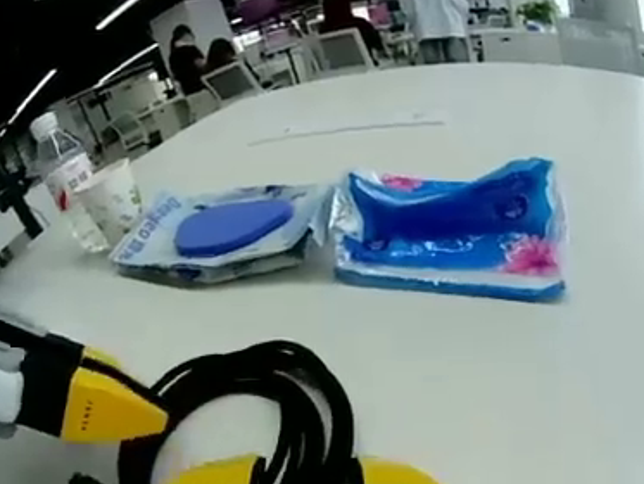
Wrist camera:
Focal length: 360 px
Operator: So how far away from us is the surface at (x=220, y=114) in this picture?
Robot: It's roughly 98.5 cm from the lens.
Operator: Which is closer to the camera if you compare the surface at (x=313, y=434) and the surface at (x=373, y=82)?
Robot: The surface at (x=313, y=434), by the look of it.
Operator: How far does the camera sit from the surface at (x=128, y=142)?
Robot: I'd say 458.9 cm.
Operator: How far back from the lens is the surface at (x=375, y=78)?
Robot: I'd estimate 82.8 cm.
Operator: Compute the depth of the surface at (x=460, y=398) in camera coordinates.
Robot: The camera is 12.4 cm from the surface at (x=460, y=398).
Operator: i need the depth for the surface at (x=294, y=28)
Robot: It's roughly 328.2 cm from the lens.
